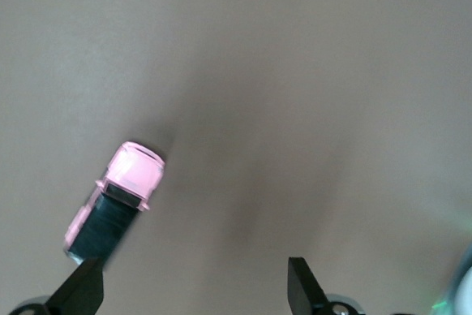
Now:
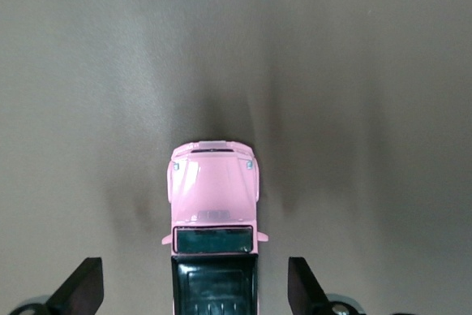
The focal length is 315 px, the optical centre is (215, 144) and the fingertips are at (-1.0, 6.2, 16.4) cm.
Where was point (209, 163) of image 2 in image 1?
[141, 159]
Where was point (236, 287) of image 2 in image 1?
[120, 220]
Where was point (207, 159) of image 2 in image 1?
[141, 156]
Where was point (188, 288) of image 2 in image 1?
[98, 209]
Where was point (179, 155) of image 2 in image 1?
[129, 146]
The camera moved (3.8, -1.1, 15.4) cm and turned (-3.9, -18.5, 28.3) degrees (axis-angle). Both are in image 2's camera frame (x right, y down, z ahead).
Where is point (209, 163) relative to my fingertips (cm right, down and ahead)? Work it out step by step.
In image 1: (141, 159)
Lens distortion: small
Without the rotation = (141, 159) rotated by (3.9, 18.5, -28.3) degrees = (251, 146)
Parallax in x = 251 − 209 = 42 px
Pixels from centre = 251 − 215 = 36 px
Depth = (focal length × move right − pixels from centre × move ahead) / parallax = (315 × 3.8 − 36 × 15.4) / 42 = (1197 − 554.4) / 42 = 642.6 / 42 = 15.3 cm
Right of the camera = (x − centre x) × depth / focal length = (209 − 215) × 15.3 / 315 = -0.3 cm
Down from the camera = (y − centre y) × depth / focal length = (163 − 144) × 15.3 / 315 = 0.9 cm
From the fingertips = (right, down, depth) − fingertips = (-0.3, 0.9, 15.3) − (-1.0, 6.2, 16.4) = (0.7, -5.3, -1.1) cm
Between the fingers? no
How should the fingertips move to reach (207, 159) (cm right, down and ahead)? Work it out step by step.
In image 1: (141, 156)
Lens distortion: small
Without the rotation = (141, 156) rotated by (3.9, 18.5, -28.3) degrees = (249, 144)
Parallax in x = 249 − 207 = 42 px
Pixels from centre = 249 − 215 = 34 px
Depth = (focal length × move right − pixels from centre × move ahead) / parallax = (315 × 3.8 − 34 × 15.4) / 42 = (1197 − 523.6) / 42 = 673.4 / 42 = 16.0 cm
Right of the camera = (x − centre x) × depth / focal length = (207 − 215) × 16.0 / 315 = -0.4 cm
Down from the camera = (y − centre y) × depth / focal length = (159 − 144) × 16.0 / 315 = 0.8 cm
From the fingertips = (right, down, depth) − fingertips = (-0.4, 0.8, 16.0) − (-1.0, 6.2, 16.4) = (0.6, -5.4, -0.4) cm
Between the fingers? no
